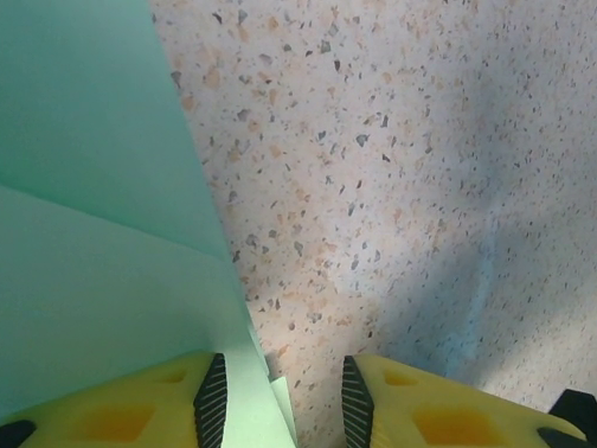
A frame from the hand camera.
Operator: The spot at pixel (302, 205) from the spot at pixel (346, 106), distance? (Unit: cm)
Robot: 2.7 centimeters
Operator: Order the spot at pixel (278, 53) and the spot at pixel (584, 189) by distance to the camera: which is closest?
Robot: the spot at pixel (278, 53)
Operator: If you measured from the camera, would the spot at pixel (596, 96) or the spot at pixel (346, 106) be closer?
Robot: the spot at pixel (346, 106)
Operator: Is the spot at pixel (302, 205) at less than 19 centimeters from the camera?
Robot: yes
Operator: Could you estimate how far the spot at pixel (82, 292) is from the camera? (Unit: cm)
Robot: 7.0 centimeters
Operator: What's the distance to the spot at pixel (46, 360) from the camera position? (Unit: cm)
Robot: 6.9 centimeters
